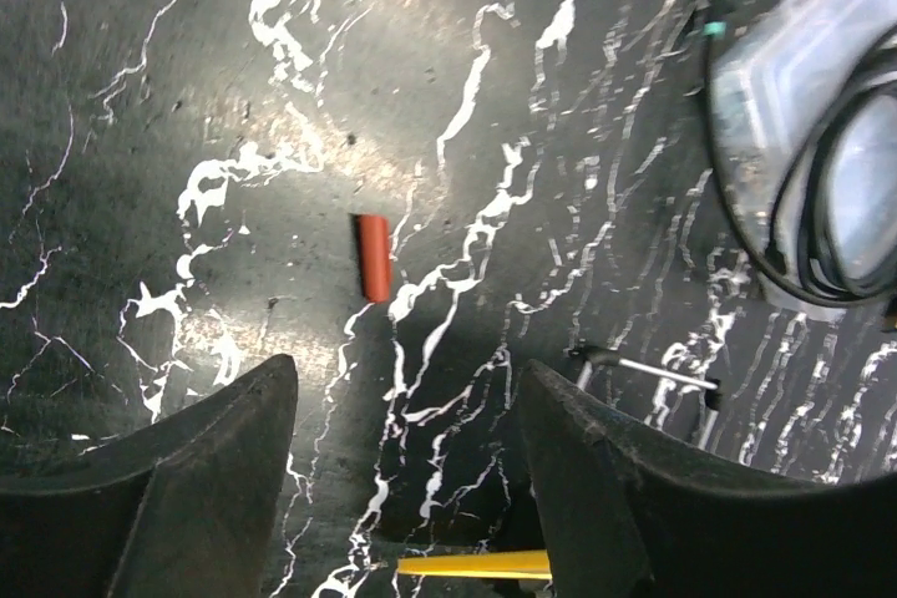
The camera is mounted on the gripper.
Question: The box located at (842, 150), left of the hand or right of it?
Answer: right

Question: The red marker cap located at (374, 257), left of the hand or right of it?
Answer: left

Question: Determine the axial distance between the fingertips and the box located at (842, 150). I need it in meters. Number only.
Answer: 0.208

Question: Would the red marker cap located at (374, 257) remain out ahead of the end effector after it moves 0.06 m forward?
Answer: yep

